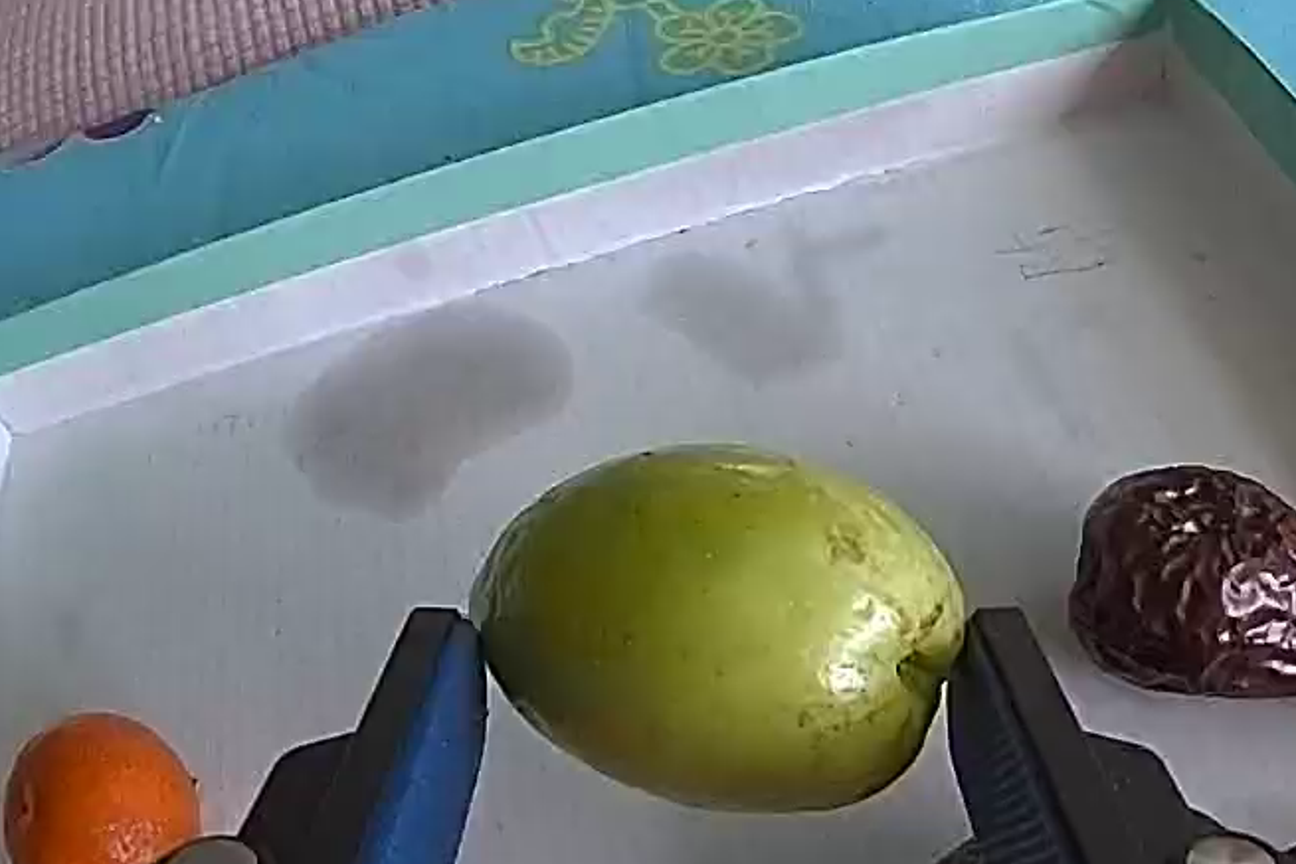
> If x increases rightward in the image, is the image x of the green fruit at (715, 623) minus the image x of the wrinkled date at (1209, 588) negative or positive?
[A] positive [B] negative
B
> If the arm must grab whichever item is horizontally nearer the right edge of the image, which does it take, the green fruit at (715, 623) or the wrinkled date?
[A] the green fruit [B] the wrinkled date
B
